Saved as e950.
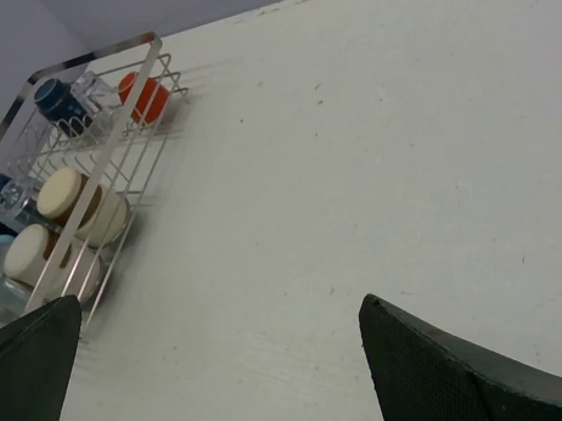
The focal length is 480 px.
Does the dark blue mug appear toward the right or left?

Left

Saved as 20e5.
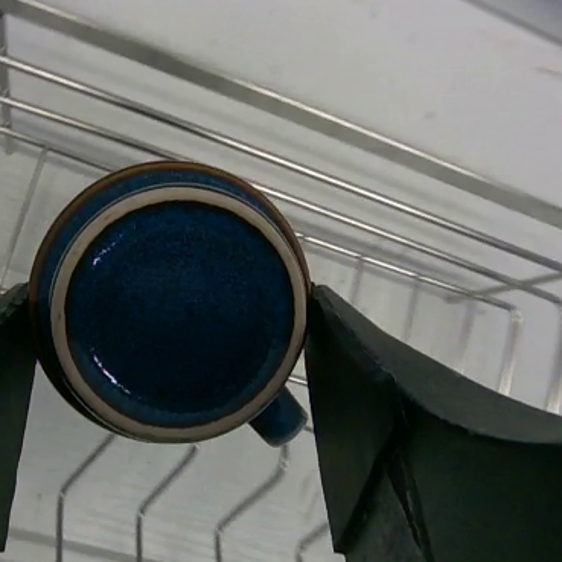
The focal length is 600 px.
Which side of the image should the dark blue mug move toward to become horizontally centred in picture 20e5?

Right

